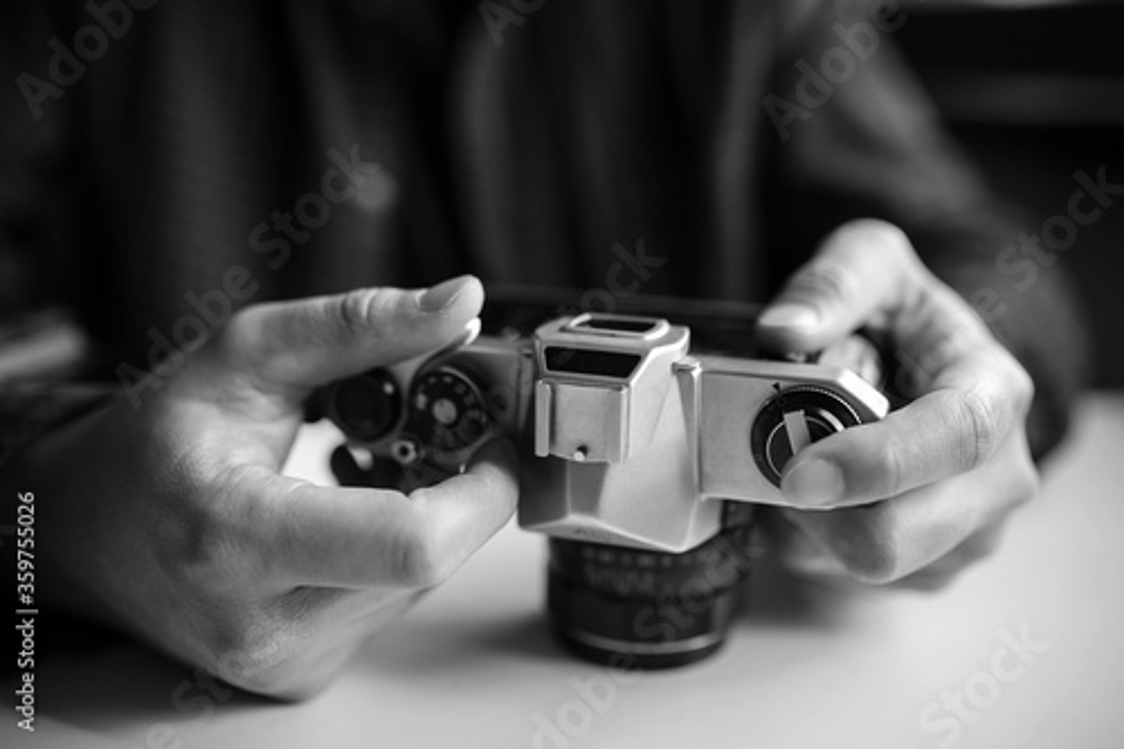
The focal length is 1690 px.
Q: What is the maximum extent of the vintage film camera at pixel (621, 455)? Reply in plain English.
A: Lengthwise, the vintage film camera at pixel (621, 455) comes in at around 14.0 cm.
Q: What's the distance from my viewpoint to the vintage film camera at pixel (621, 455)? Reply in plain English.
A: The scene depth at the vintage film camera at pixel (621, 455) is 40.2 cm.
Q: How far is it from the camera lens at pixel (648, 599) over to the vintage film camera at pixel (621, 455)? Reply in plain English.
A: The segment joining the camera lens at pixel (648, 599) and the vintage film camera at pixel (621, 455) has a length of 6.3 cm.
